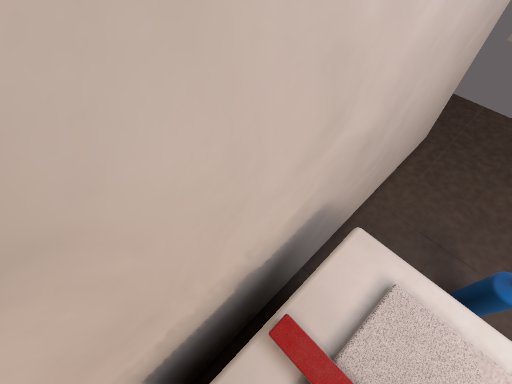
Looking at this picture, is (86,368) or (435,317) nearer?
(86,368)

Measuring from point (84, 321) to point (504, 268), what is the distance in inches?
82.86

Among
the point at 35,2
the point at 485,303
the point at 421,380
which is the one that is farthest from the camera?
the point at 485,303

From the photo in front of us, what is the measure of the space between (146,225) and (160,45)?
27.3 cm

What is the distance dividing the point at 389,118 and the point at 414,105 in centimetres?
27.6

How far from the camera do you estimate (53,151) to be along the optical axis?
0.915ft

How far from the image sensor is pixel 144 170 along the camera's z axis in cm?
37.7

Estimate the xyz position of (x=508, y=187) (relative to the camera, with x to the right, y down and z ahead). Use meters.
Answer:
(1.723, -0.031, 1.886)

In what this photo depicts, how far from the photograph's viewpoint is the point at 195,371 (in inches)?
54.31

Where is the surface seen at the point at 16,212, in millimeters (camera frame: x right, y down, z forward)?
(-251, 21, 289)

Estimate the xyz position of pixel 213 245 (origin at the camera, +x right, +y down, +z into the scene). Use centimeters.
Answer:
(-10.2, 12.9, 66.6)

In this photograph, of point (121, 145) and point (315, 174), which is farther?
point (315, 174)

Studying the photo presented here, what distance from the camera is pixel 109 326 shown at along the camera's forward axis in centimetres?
55.4

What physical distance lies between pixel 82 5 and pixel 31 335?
0.456 metres

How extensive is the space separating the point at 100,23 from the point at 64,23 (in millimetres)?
28

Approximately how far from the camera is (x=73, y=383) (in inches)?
23.23

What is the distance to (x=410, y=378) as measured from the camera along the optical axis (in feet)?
2.332

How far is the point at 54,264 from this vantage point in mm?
365

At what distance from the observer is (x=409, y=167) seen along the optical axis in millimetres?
2044

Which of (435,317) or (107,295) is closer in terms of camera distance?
(107,295)

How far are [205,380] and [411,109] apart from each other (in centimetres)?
170.7

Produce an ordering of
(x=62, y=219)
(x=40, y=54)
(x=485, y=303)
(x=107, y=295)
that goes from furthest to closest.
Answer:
(x=485, y=303) → (x=107, y=295) → (x=62, y=219) → (x=40, y=54)

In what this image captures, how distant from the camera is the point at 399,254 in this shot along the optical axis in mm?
1720
